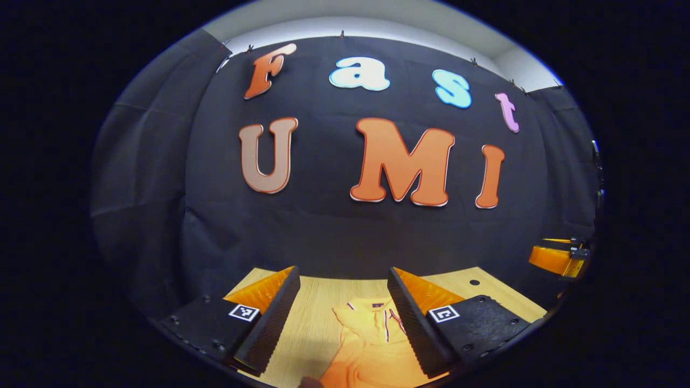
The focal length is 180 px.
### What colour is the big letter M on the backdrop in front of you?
The letter M is orange.

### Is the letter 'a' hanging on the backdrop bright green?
No, the letter 'a' is white and light blue, not bright green.

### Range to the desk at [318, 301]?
15.9 inches or so.

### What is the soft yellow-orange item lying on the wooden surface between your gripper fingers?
It is a piece of clothing that looks like a shirt.

